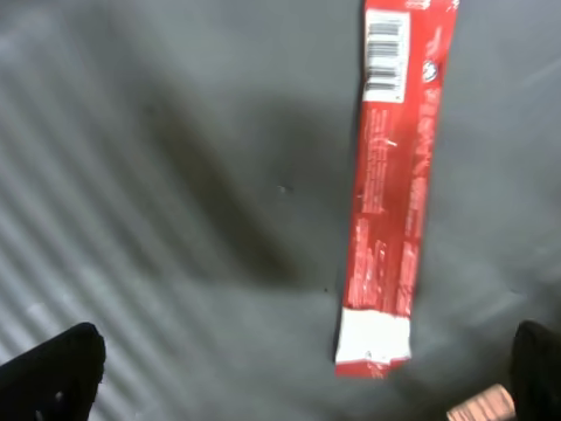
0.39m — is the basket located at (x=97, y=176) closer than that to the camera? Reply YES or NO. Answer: YES
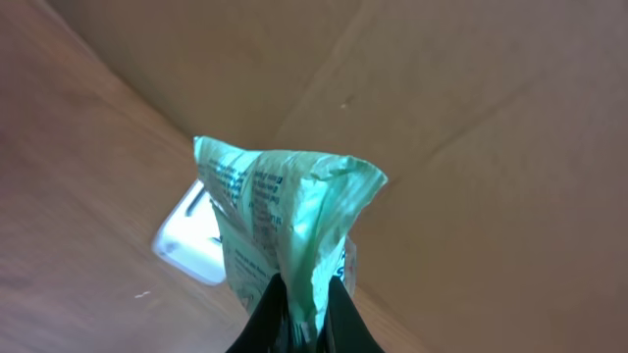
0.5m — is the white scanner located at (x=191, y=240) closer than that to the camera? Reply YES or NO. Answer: YES
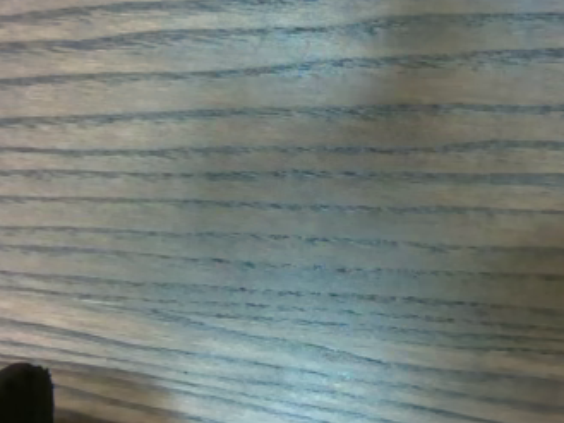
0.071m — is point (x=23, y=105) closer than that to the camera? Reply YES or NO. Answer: NO
